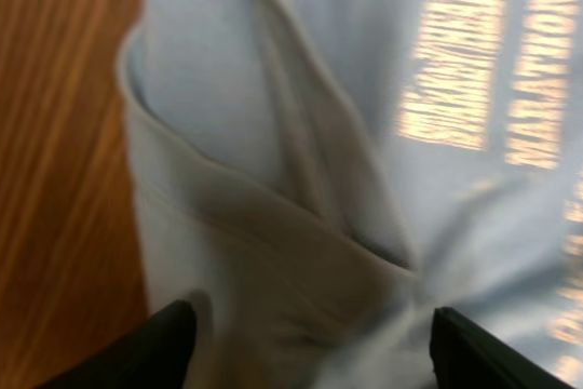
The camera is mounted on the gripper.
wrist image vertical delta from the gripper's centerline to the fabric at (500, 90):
5.5cm up
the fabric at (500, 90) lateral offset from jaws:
5.5cm to the right
